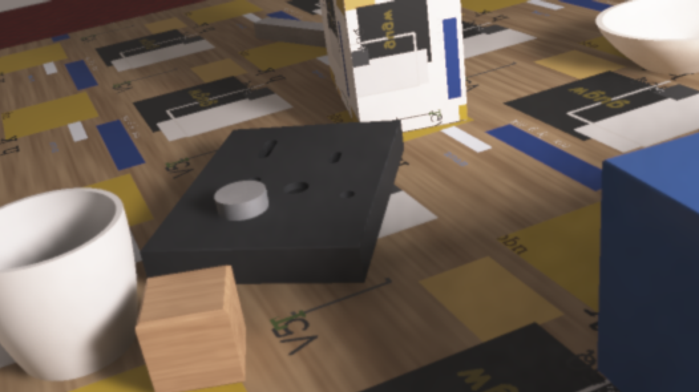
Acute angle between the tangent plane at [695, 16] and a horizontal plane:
48 deg
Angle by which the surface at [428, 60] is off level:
90 deg
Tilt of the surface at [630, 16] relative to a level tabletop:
53 deg
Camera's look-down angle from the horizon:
26 deg
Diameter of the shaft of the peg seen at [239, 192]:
2 centimetres
